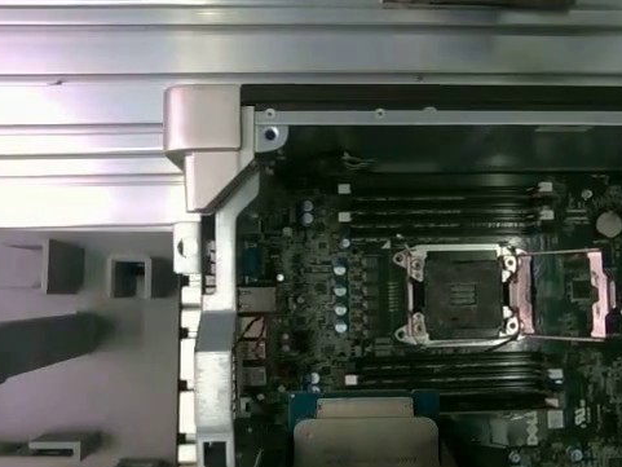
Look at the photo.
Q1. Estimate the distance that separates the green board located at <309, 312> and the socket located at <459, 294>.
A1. 0.112m

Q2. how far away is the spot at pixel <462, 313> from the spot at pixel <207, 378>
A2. 0.217m

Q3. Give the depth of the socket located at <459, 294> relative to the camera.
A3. 0.374m

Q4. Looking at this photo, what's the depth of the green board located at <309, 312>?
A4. 0.376m

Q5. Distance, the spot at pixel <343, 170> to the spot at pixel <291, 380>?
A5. 0.158m

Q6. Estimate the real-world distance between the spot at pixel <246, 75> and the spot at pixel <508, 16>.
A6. 0.220m

